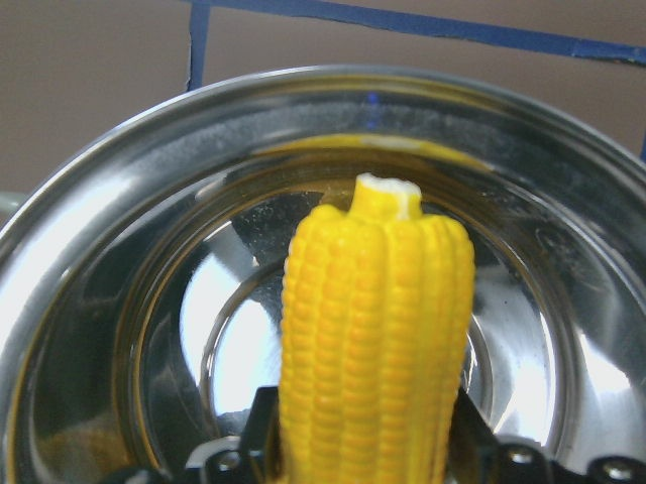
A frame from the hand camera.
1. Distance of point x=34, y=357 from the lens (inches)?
Approximately 5.7 inches.
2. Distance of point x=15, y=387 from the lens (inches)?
Approximately 5.6 inches.
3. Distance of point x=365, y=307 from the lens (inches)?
Approximately 4.8 inches.
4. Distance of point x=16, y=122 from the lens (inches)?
Approximately 9.7 inches.
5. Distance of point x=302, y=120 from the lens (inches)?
Approximately 5.3 inches.
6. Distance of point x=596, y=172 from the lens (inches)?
Approximately 5.0 inches.
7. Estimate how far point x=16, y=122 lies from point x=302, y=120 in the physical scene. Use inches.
Estimated: 7.7 inches.
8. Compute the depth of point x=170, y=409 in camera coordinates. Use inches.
8.4 inches from the camera.
